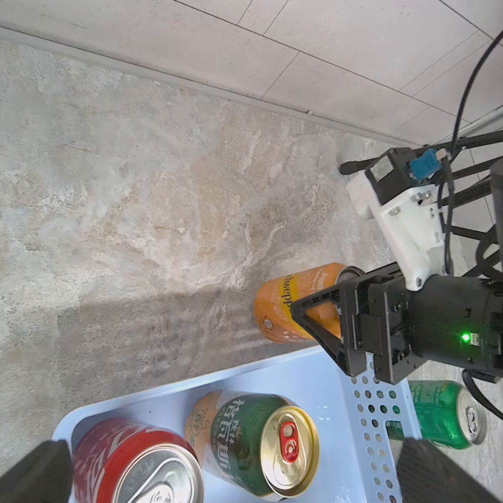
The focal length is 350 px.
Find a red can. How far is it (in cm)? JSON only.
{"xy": [140, 491], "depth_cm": 18.8}
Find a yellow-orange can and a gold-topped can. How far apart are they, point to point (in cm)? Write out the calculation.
Yellow-orange can: pixel (289, 288), depth ≈ 34.4 cm
Gold-topped can: pixel (253, 436), depth ≈ 23.6 cm
Gap across the image ≈ 9.0 cm
Depth gap = 34.4 - 23.6 = 10.8 cm
Distance = sqrt(gap across the image^2 + depth gap^2) = sqrt(9.0^2 + 10.8^2) = 14.1 cm
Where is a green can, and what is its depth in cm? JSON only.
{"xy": [450, 415], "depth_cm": 36.0}
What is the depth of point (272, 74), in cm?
47.2
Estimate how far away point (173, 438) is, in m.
0.208
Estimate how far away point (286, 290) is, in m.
0.347
